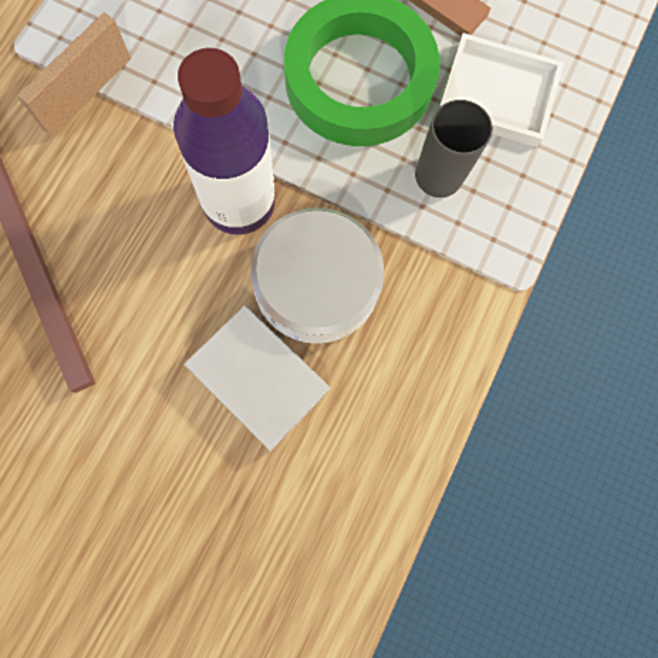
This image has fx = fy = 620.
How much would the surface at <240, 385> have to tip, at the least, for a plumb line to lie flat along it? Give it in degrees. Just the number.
90
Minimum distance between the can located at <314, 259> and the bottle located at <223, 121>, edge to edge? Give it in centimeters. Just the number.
1.4
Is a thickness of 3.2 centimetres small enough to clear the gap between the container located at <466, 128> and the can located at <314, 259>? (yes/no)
yes
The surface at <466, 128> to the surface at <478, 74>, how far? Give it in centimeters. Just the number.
7.8
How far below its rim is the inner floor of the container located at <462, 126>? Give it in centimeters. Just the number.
5.8
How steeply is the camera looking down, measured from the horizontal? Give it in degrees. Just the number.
77
